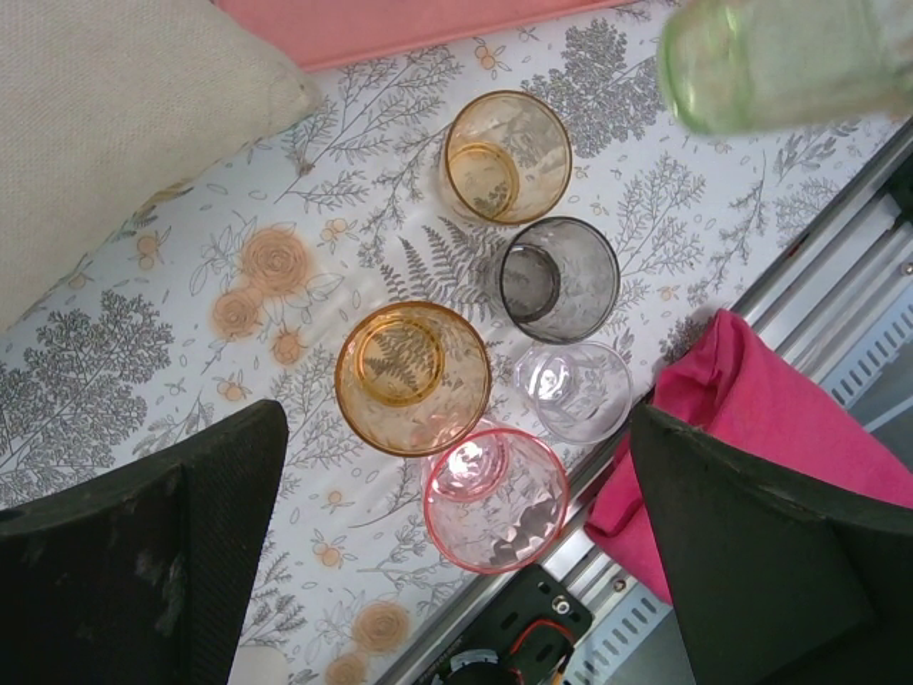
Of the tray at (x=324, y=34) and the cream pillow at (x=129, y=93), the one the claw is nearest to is the cream pillow.
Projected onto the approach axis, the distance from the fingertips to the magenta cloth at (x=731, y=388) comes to 14.3 cm.
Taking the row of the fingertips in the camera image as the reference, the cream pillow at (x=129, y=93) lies above it.
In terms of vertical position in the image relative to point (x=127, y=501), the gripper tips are further up.
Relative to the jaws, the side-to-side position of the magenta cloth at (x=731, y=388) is 19.0 cm right.
